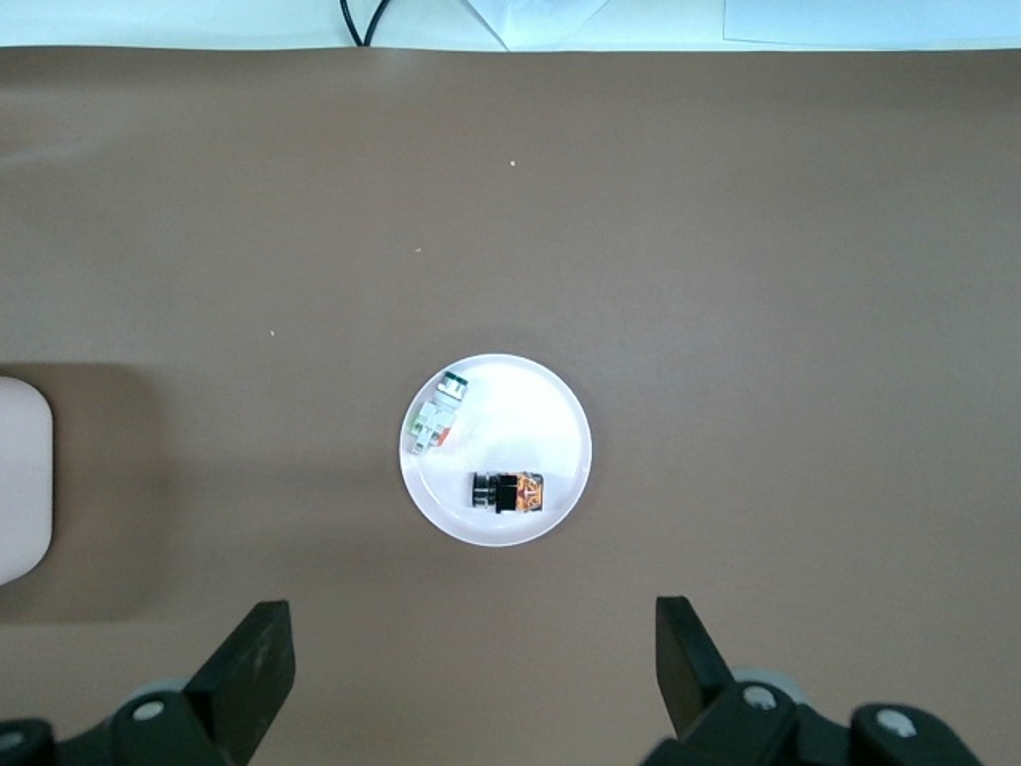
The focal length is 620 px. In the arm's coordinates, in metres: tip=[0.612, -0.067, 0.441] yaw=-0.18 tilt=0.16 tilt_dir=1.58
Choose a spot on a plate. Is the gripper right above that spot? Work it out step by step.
Plate: pixel (519, 422)
Where the gripper would land: (513, 463)
Gap right in the image ≈ 0.007 m
Gap up in the image ≈ 0.041 m
Image right, in the arm's axes = (cos(yaw), sin(yaw)) = (cos(-0.18), sin(-0.18)) = (0.984, -0.179)
Image up, in the arm's axes = (-sin(yaw), cos(yaw)) = (0.179, 0.984)
Move = gap right × image right + gap up × image up = 0.007 × (0.984, -0.179) + 0.041 × (0.179, 0.984) = (0.014, 0.039) m
Target = tip + move = (0.612, -0.067) + (0.014, 0.039) = (0.626, -0.028) m
Length of the move = √(0.014² + 0.039²) = 0.041 m
Lined up (within 0.02 m)? 0.041 ≥ 0.02, so no
